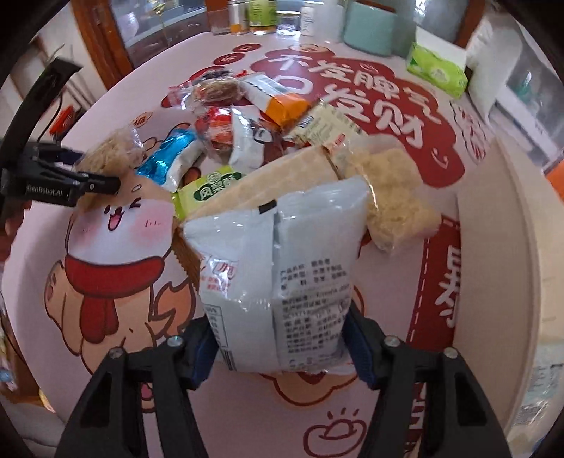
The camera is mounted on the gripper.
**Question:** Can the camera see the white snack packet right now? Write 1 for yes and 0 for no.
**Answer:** 1

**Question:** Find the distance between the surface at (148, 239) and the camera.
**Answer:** About 15.0 cm.

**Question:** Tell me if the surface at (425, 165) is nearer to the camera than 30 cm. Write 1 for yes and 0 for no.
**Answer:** 1

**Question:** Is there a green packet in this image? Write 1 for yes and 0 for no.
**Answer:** 1

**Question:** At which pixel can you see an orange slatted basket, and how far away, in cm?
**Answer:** Not visible.

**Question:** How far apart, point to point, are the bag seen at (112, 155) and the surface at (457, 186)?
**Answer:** About 36.3 cm.

